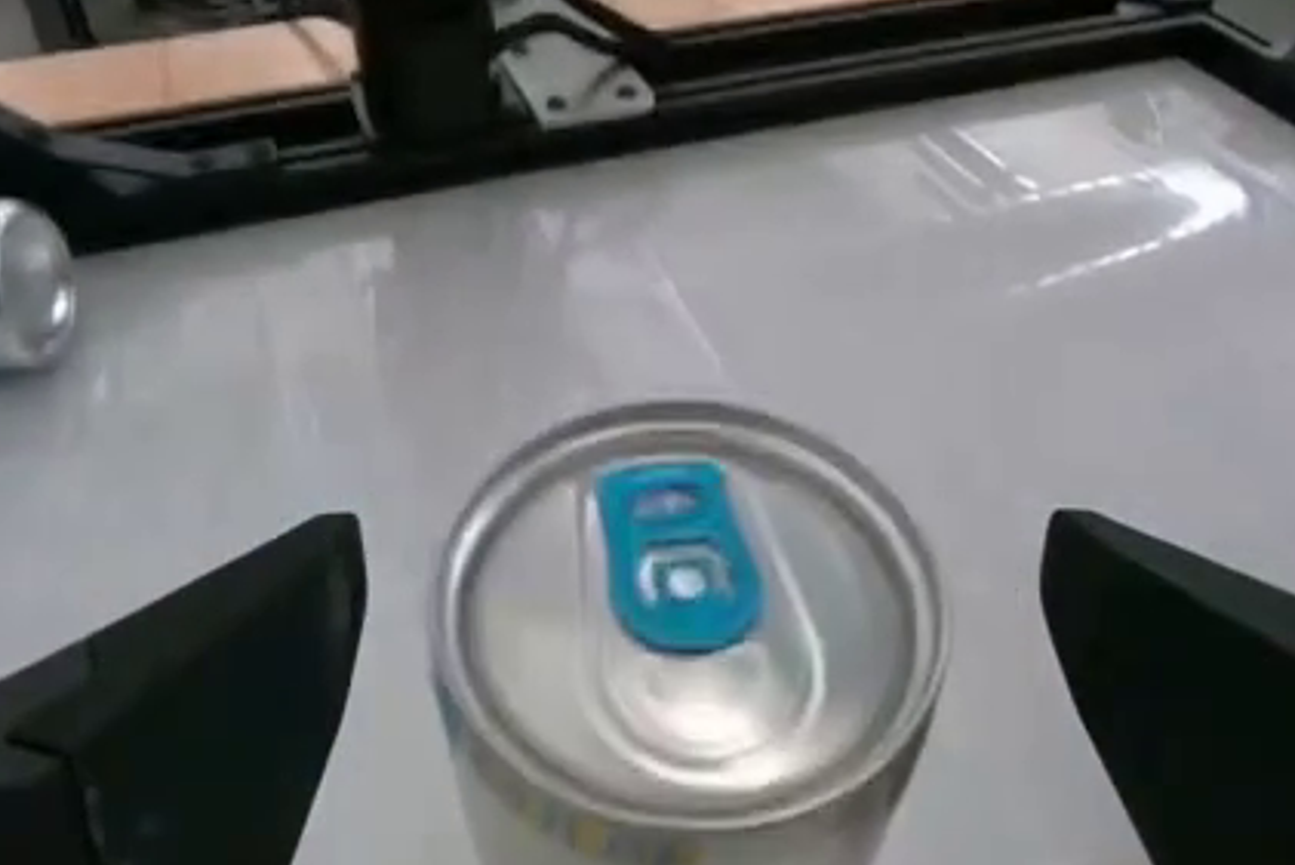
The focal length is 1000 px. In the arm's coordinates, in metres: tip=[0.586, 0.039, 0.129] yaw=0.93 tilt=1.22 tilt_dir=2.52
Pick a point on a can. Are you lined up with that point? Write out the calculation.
Can: at (693, 614)
Spot straight below the gripper: (710, 571)
Error right in the image ≈ -0.003 m
Error up in the image ≈ -0.010 m
Image right, in the arm's axes = (cos(yaw), sin(yaw)) = (cos(0.93), sin(0.93)) = (0.598, 0.802)
Image up, in the arm's axes = (-sin(yaw), cos(yaw)) = (-0.802, 0.598)
Move = error right × image right + error up × image up = -0.003 × (0.598, 0.802) + (-0.010) × (-0.802, 0.598) = (0.006, -0.008) m
Goal = tip + move = (0.586, 0.039) + (0.006, -0.008) = (0.592, 0.031) m
Distance to move = √(0.006² + (-0.008)²) = 0.010 m
Lined up (within 0.02 m)? 0.010 < 0.02, so yes
